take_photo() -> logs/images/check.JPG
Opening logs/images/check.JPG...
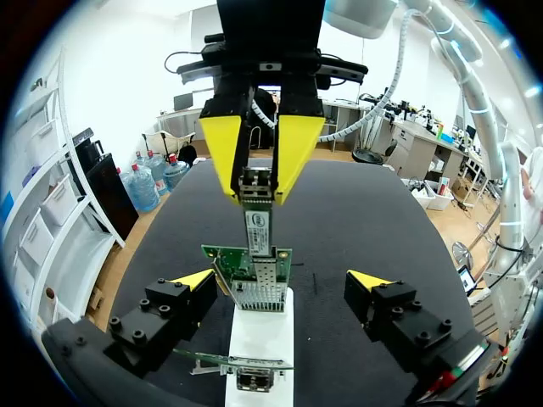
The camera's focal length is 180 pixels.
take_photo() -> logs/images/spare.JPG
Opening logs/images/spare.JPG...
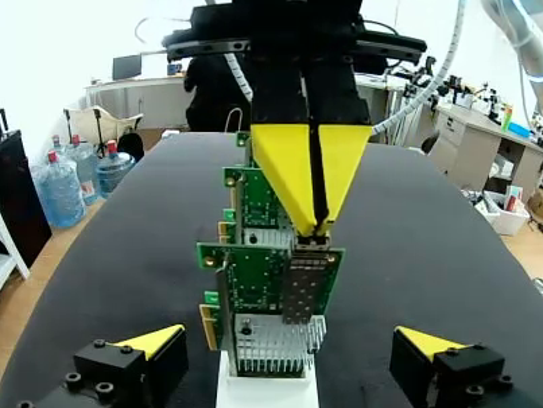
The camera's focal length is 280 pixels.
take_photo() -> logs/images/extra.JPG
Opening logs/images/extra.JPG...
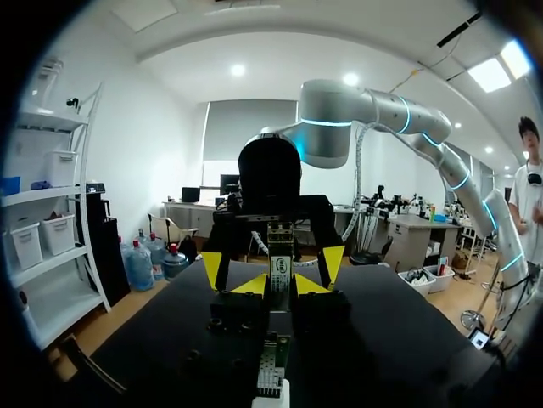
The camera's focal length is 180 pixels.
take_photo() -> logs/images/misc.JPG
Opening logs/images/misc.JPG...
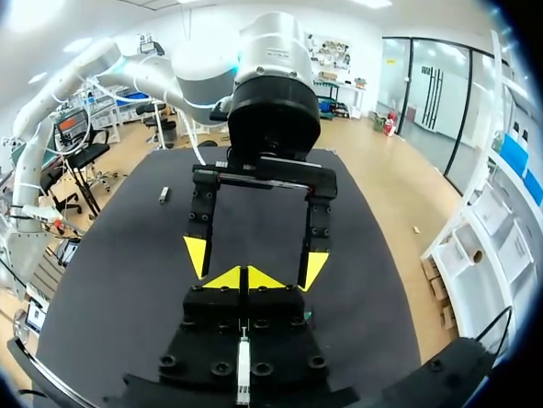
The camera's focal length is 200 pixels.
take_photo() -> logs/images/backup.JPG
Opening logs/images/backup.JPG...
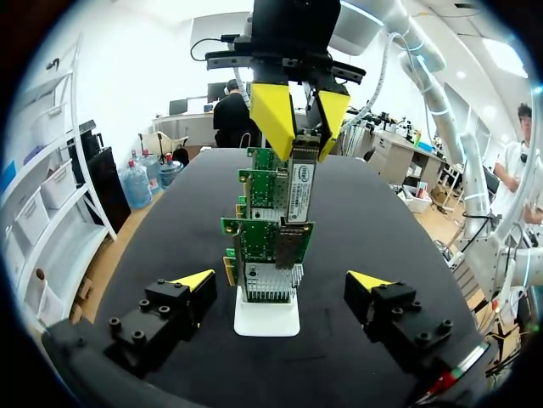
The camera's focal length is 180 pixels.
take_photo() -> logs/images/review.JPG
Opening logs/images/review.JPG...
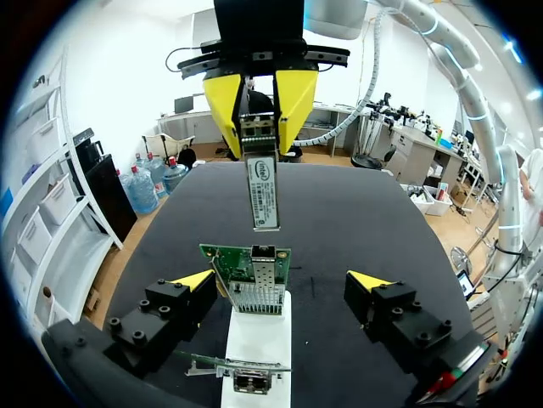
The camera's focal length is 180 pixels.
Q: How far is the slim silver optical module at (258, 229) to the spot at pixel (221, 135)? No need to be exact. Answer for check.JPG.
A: about 6 cm
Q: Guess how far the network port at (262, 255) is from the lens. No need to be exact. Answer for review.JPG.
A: about 12 cm
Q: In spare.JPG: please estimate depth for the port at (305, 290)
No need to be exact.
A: about 12 cm
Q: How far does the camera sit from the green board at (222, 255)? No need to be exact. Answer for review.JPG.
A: about 12 cm
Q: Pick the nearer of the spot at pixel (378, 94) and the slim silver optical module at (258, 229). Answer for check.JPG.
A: the slim silver optical module at (258, 229)
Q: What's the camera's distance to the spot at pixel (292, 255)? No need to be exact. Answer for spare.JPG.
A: about 11 cm
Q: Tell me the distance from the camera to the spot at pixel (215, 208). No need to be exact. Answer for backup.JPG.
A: about 36 cm
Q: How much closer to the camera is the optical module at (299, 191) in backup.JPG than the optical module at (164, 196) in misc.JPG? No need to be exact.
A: 31 cm
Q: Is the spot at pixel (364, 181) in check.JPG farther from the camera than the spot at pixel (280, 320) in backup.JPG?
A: yes
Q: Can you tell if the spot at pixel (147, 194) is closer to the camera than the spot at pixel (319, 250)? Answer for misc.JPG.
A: no
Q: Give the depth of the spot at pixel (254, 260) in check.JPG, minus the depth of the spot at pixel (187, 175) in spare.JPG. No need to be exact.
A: -37 cm
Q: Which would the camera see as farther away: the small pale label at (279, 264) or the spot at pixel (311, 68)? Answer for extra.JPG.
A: the spot at pixel (311, 68)
